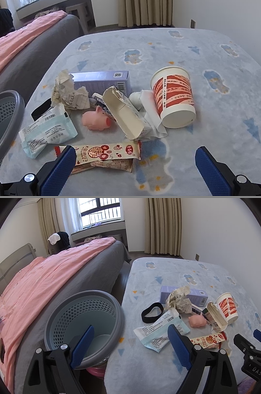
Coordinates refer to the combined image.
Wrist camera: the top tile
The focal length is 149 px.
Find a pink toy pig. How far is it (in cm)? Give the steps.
Pixel: (97, 118)
Edge pixels: (86, 111), (107, 128)
Apparent size = √((107 - 86)² + (128 - 111)²) = 27 px
Actual size ≈ 4.2 cm
Distance from the camera = focal length · actual size / apparent size = 149 · 4.2 / 27 = 23.2 cm
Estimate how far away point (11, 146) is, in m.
0.216
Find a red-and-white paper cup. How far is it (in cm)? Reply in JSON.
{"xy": [172, 96], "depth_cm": 20.8}
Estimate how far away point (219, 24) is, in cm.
72.3
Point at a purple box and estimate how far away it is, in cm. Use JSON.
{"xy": [101, 81], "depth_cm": 26.5}
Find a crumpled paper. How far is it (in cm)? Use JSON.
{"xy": [69, 93], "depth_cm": 23.1}
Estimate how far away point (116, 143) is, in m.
0.223
